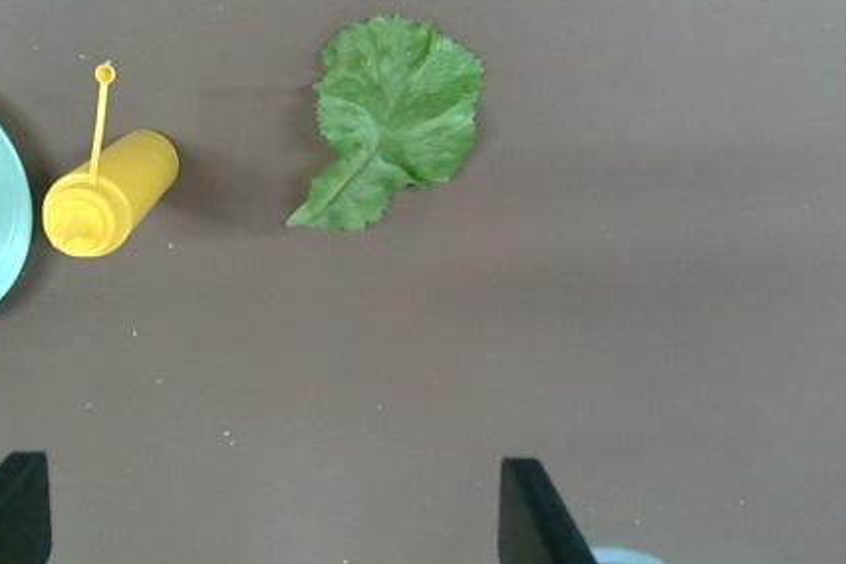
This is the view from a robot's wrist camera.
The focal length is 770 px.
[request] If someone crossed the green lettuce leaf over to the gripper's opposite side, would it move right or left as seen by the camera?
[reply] left
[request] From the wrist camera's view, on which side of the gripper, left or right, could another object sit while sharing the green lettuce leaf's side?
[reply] right
